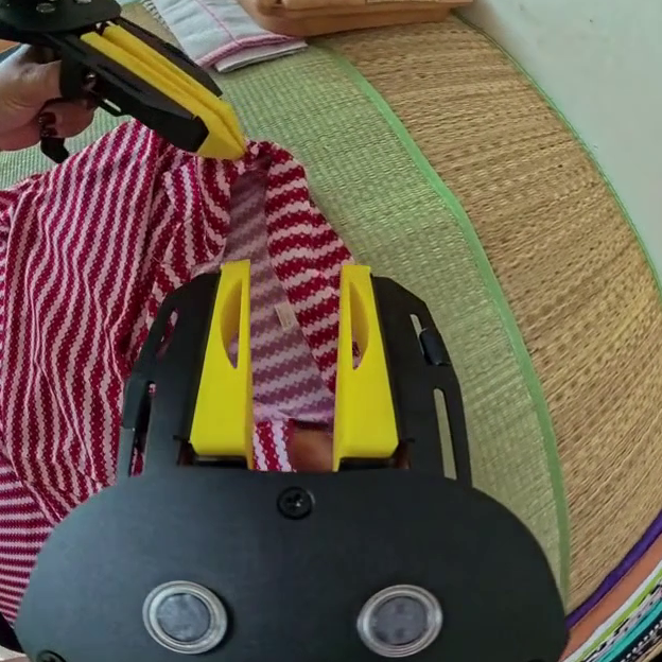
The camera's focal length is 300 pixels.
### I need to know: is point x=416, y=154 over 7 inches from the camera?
Yes

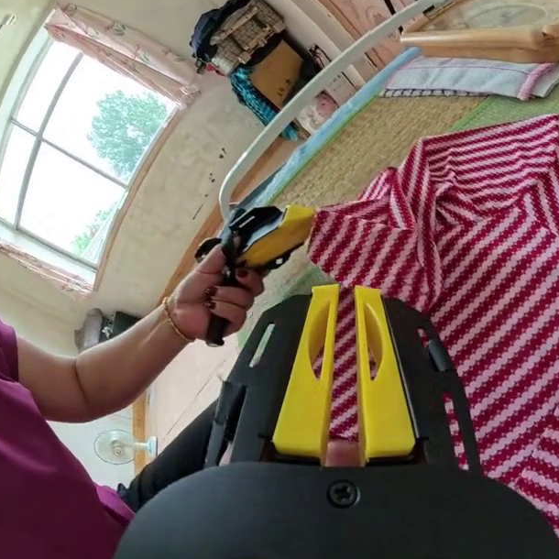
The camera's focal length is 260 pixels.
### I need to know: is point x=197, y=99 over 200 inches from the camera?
No

